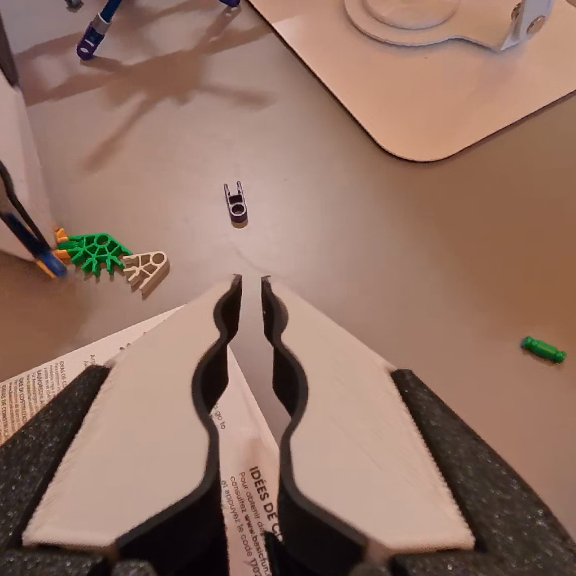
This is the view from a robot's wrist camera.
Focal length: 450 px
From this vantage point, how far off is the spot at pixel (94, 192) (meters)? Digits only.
0.262
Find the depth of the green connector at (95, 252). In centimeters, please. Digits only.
23.6
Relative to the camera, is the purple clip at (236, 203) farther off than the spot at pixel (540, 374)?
Yes.
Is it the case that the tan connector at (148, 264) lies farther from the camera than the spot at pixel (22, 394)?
Yes.
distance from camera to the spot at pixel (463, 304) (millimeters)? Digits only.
231
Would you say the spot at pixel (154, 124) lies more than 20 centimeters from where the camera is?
Yes.
